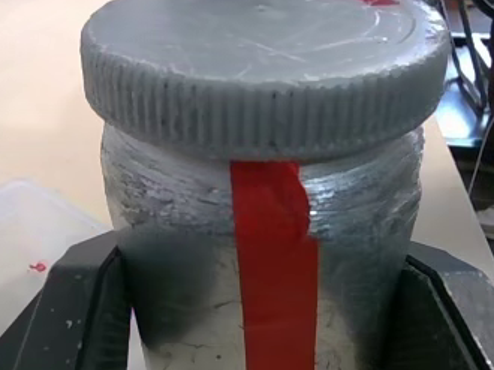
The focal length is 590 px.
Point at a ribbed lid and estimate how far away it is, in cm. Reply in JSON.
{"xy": [267, 60], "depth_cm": 6.5}
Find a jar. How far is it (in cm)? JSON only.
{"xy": [267, 346], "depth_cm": 7.5}
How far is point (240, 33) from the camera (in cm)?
7.3
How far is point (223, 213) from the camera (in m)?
0.068
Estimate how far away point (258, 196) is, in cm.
6.6
